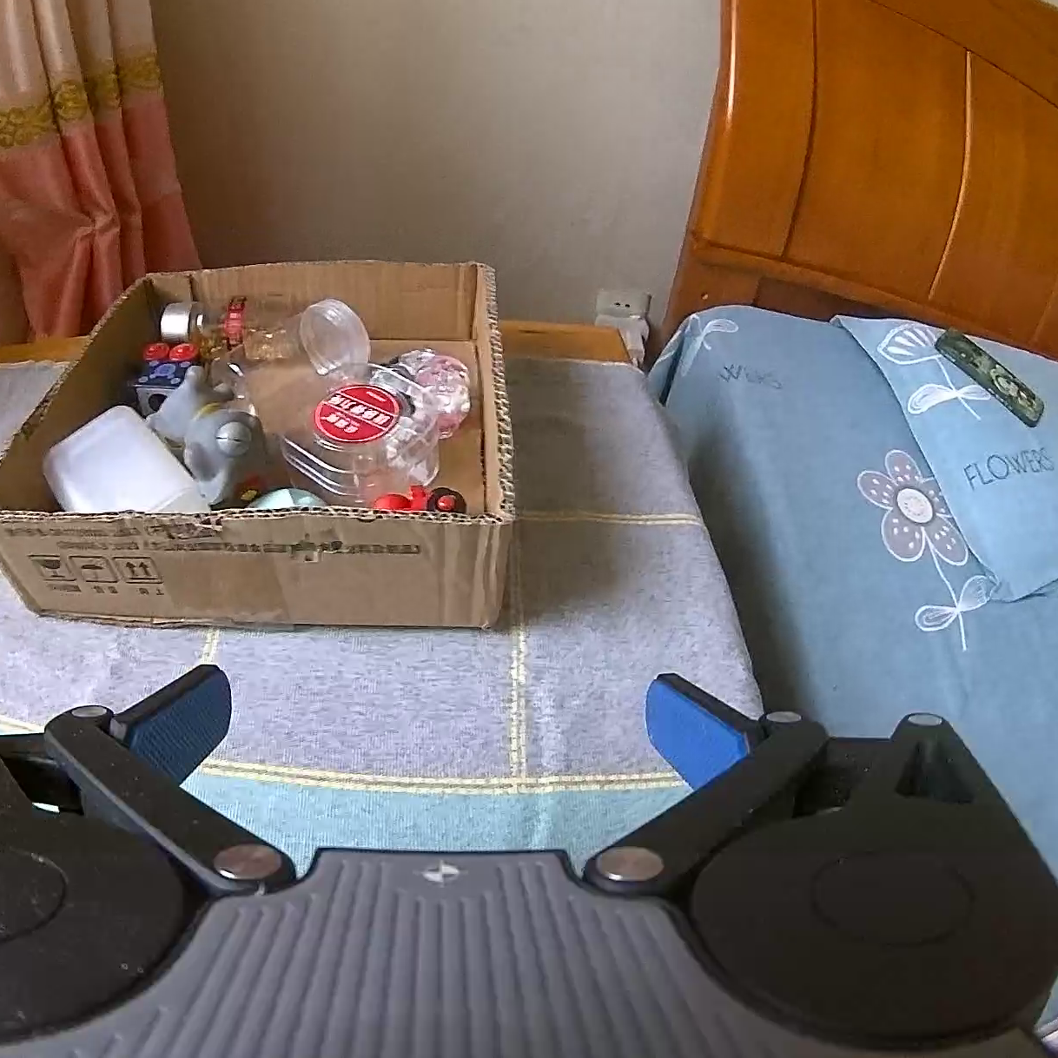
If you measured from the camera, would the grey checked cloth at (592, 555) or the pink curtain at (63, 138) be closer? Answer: The grey checked cloth is closer to the camera.
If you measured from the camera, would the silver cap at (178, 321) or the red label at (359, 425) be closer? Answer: The red label is closer to the camera.
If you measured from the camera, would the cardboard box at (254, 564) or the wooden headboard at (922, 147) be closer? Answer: The cardboard box is closer to the camera.
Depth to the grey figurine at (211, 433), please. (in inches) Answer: Roughly 11.6 inches from the viewpoint.
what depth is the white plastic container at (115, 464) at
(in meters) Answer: It's roughly 0.296 meters from the lens.
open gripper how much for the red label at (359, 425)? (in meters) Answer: 0.046 meters
